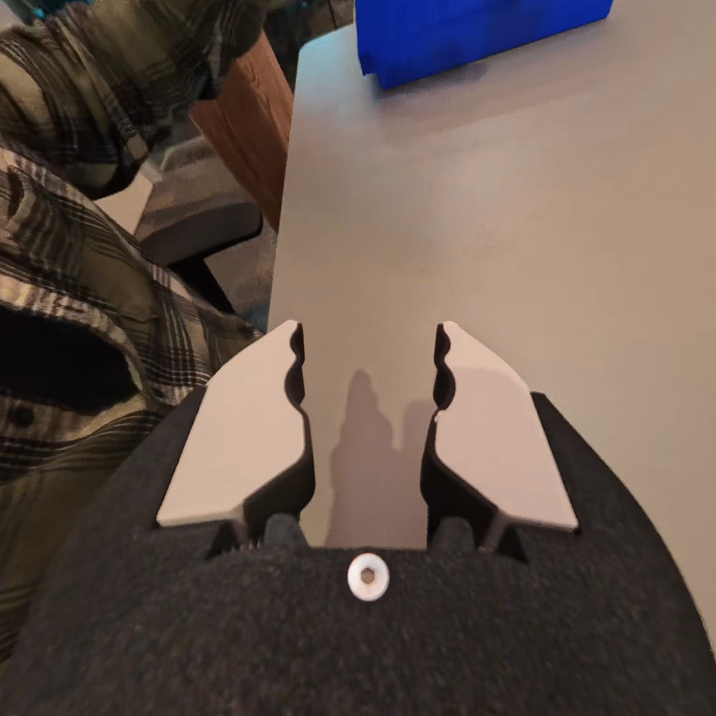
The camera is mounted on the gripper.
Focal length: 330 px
### From the camera, how far is pixel 594,138?
(A) 29.5 centimetres (B) 18.0 centimetres
(A)

### Who's closer to the camera, pixel 429,116 or pixel 64,1?
(A) pixel 64,1 (B) pixel 429,116
(B)

### From the viewpoint of this shot, is pixel 77,135 under 50 centimetres away?
(A) No (B) Yes
(B)

### nearer the camera? pixel 343,184 or pixel 136,337
(A) pixel 136,337 (B) pixel 343,184
(A)

### Tell me how far into the scene pixel 548,146 sits, measured from the camera.
(A) 21.2 centimetres (B) 31.0 centimetres (C) 45.2 centimetres
(B)

